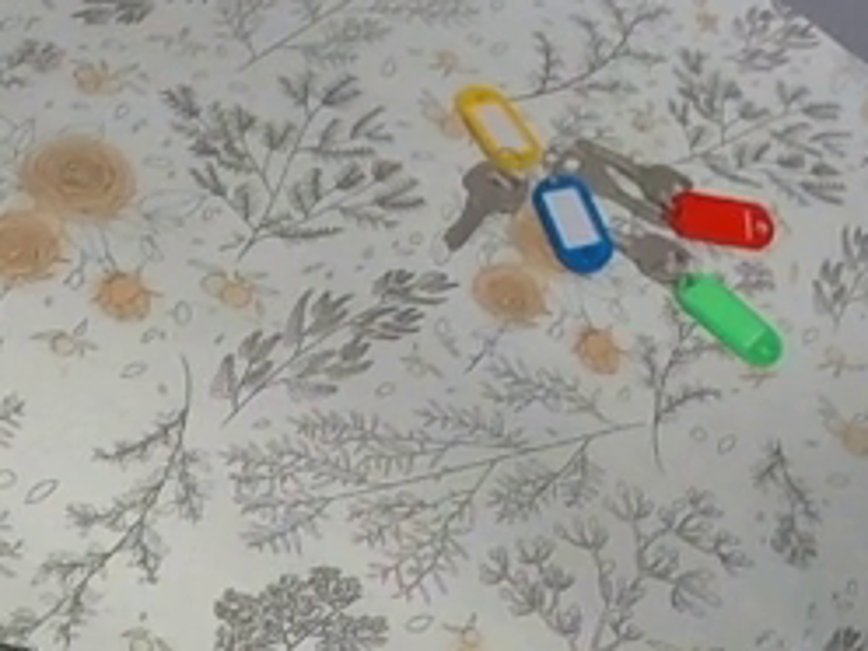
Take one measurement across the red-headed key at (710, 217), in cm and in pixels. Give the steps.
True span ≈ 4.8 cm
Edges: (669, 209), (776, 231)
Span in pixels = √((776 - 669)² + (231 - 209)²) = 109 px
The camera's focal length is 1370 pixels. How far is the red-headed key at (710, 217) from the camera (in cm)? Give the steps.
Distance = focal length · true span / span in pixels = 1370 · 4.8 / 109 = 60.3 cm
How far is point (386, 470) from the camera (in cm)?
44.9
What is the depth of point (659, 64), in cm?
62.2
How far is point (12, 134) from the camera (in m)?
0.483
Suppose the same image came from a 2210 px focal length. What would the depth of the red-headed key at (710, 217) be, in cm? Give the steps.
Distance = focal length · true span / span in pixels = 2210 · 4.8 / 109 = 97.3 cm
